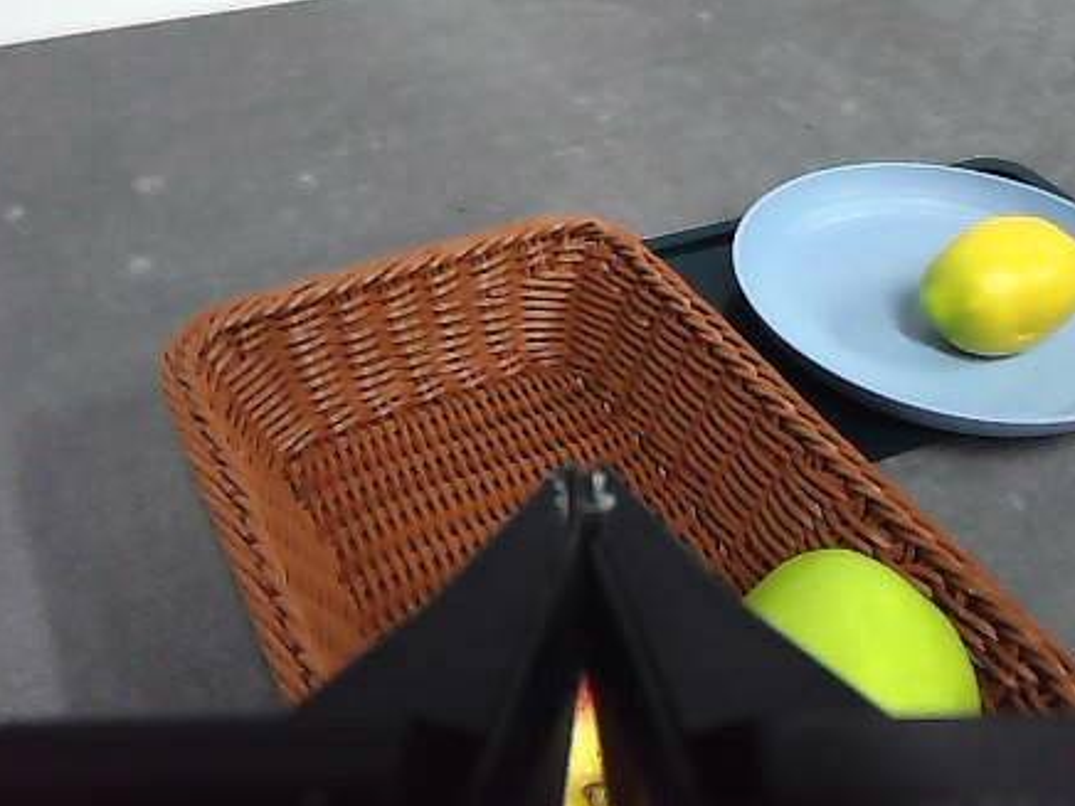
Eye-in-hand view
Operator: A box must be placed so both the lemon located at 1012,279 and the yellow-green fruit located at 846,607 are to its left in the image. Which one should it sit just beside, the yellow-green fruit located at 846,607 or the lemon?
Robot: the lemon
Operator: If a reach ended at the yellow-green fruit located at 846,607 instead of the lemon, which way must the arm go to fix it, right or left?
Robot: right
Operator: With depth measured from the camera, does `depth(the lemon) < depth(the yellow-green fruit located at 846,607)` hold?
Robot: no
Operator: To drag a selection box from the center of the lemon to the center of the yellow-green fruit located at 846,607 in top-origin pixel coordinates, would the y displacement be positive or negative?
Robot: positive
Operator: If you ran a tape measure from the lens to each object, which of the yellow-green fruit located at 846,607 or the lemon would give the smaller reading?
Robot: the yellow-green fruit
